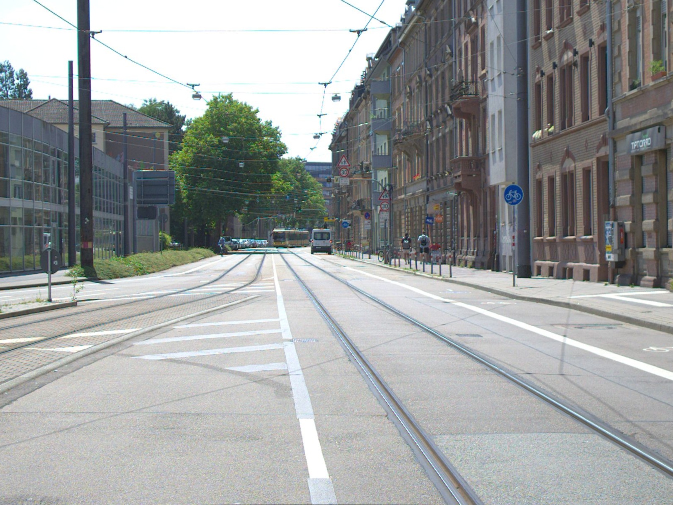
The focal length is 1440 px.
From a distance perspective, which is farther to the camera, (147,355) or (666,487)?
(147,355)

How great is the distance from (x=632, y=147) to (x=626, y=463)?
2919 centimetres

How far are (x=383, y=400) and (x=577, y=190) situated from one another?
33.0 meters

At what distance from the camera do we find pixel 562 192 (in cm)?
4773

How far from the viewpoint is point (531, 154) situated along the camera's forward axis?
4812 cm

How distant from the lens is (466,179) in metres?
65.5

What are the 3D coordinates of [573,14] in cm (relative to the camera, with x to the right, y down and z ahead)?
(746, -741, 4543)

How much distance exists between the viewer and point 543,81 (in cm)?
5091

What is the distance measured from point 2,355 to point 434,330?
23.9 ft

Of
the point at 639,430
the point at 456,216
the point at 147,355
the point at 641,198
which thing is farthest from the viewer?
the point at 456,216

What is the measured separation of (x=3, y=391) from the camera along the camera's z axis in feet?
44.8

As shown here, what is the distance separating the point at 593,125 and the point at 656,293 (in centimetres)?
1040

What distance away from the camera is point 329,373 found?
16.0 meters

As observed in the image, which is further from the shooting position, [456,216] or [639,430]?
[456,216]

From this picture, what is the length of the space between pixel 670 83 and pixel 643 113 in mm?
2993

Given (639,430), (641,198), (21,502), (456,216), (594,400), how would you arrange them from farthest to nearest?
(456,216), (641,198), (594,400), (639,430), (21,502)

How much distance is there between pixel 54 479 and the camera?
9.11 metres

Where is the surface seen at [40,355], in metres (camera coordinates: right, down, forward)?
(-3.79, 1.31, 18.41)

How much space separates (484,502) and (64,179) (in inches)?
2502

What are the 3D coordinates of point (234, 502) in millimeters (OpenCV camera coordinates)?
(-593, 1443, 8363)

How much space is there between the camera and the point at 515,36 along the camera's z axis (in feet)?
173

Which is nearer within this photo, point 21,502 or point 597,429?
point 21,502

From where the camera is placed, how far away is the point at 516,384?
15.0 metres
